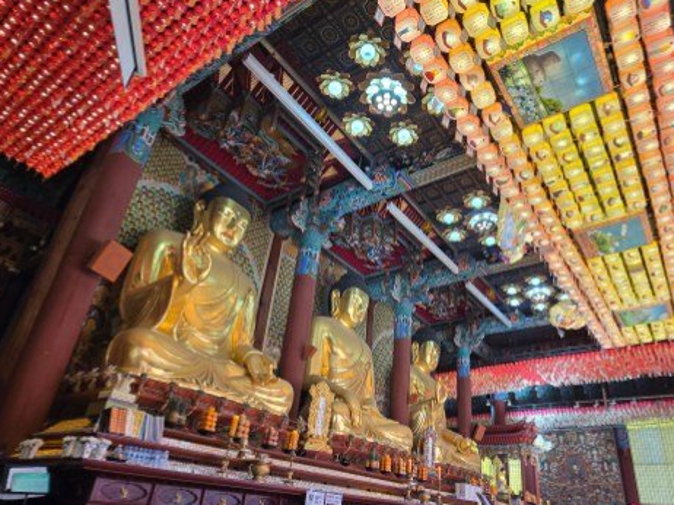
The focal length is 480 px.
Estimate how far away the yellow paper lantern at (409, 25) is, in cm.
441.4
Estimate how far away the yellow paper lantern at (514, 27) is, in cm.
444.5
